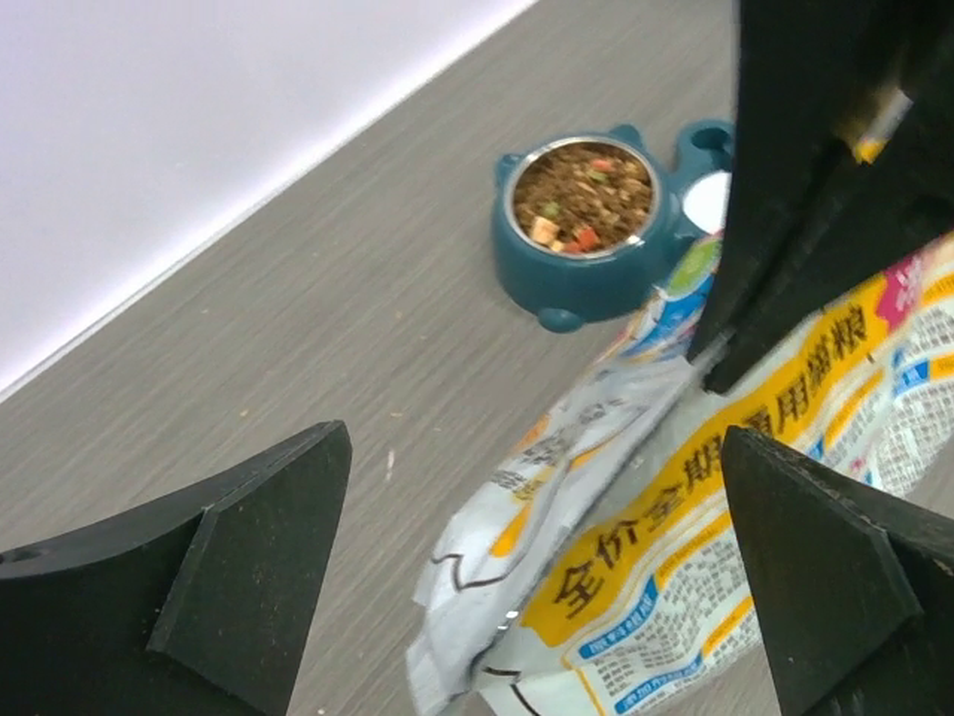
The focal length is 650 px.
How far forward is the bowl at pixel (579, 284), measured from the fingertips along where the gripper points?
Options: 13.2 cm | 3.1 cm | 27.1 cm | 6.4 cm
27.1 cm

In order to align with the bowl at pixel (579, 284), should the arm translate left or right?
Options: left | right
right

